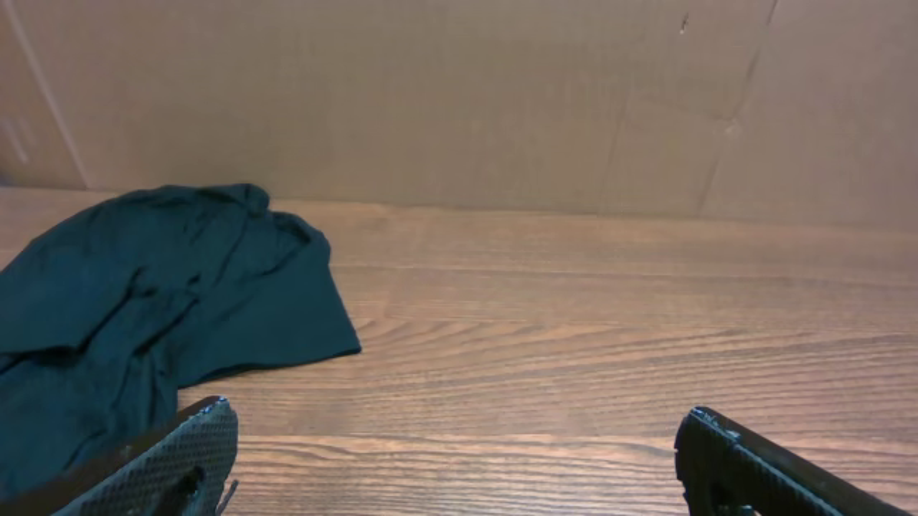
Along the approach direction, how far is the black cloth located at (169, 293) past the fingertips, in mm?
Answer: Approximately 256mm.
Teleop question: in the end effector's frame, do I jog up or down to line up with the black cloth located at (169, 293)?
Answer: Go down.
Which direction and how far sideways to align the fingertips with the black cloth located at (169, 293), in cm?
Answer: Estimate: 23.7cm left.
